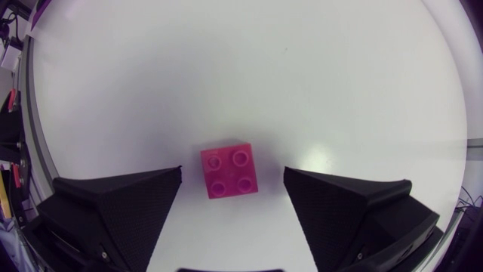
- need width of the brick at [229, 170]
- The brick at [229, 170] measures 3 cm across.
